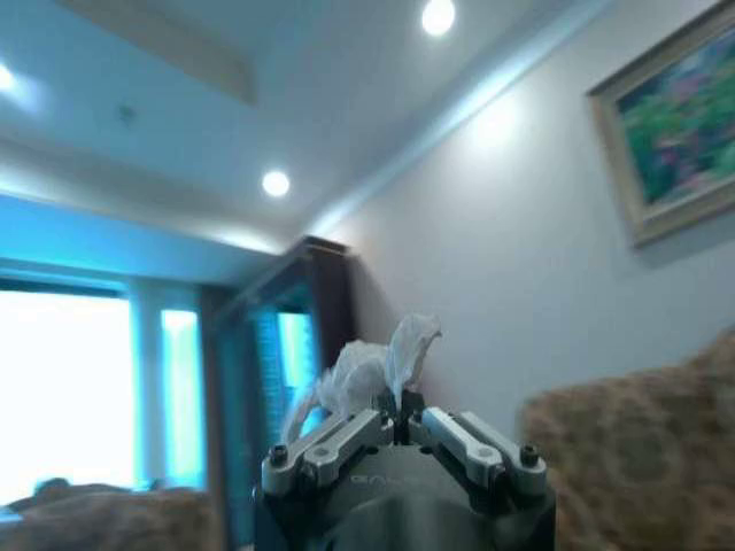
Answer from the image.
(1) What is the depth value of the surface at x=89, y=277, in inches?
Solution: The depth is 128.8 in.
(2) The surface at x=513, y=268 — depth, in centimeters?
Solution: 215.3 cm.
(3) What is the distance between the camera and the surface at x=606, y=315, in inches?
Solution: 71.9 in from the camera.
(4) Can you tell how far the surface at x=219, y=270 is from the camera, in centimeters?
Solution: About 344.5 cm from the camera.
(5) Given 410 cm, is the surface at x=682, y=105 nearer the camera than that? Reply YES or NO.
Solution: YES.
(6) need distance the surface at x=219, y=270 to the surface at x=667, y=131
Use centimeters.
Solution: Roughly 329.2 cm.
